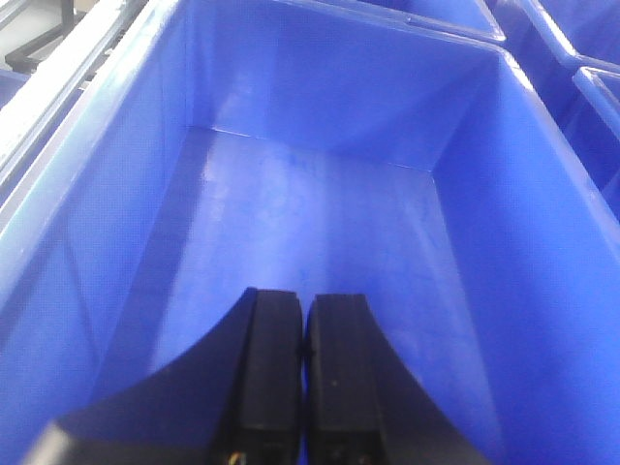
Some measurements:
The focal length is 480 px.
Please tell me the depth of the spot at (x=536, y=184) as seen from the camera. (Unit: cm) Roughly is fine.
Seen from the camera, the spot at (x=536, y=184) lies at a depth of 39 cm.
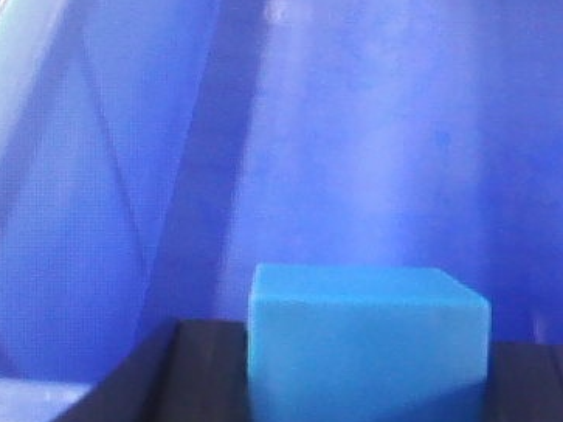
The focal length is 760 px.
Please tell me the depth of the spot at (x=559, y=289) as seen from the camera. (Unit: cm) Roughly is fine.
Seen from the camera, the spot at (x=559, y=289) lies at a depth of 38 cm.
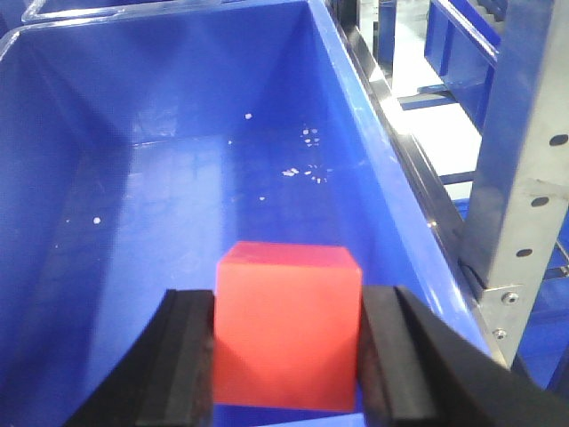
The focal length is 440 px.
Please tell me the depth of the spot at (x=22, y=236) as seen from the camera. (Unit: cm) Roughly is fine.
Seen from the camera, the spot at (x=22, y=236) lies at a depth of 43 cm.
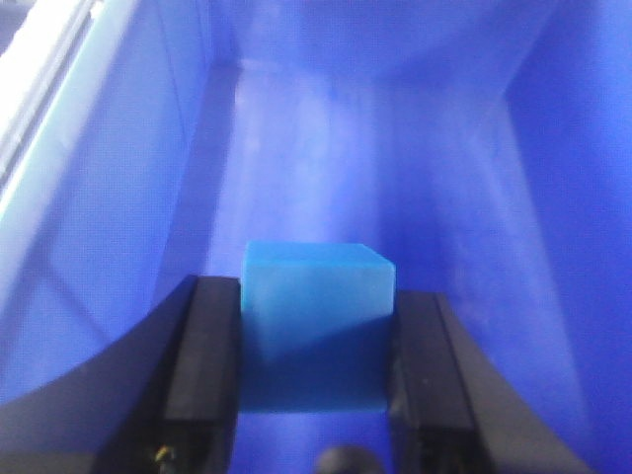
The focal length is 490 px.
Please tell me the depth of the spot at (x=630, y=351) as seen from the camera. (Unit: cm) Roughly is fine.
Seen from the camera, the spot at (x=630, y=351) lies at a depth of 30 cm.
